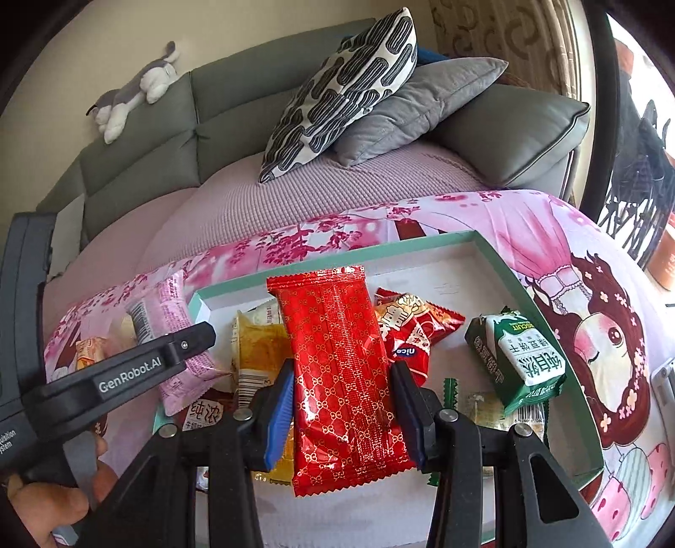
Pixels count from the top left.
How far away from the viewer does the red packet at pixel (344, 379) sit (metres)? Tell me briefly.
0.112 m or so.
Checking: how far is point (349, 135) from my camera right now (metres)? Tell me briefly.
Roughly 0.402 m.
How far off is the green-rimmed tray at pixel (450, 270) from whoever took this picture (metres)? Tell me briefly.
Estimated at 0.225 m.
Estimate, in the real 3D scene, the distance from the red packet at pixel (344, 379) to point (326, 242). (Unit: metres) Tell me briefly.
Roughly 0.203 m.
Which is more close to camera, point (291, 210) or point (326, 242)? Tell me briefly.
Pretty sure it's point (326, 242).
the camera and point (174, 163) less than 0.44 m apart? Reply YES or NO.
NO
